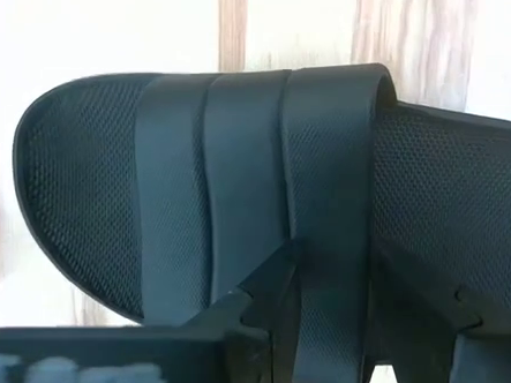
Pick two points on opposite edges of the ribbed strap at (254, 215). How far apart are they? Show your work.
Physical span ≈ 7.5 cm
Edges: (136, 201), (367, 230)
Apparent span = √((367 - 136)² + (230 - 201)²) = 233 px
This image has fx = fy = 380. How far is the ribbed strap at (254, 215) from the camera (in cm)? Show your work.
Depth = focal length · physical span / apparent span = 380 · 7.5 / 233 = 12.2 cm
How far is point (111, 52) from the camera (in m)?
0.155
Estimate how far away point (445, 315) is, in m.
0.063
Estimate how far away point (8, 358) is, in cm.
3.6
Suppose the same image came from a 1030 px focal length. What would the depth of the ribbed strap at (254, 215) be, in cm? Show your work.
Depth = focal length · physical span / apparent span = 1030 · 7.5 / 233 = 33.2 cm
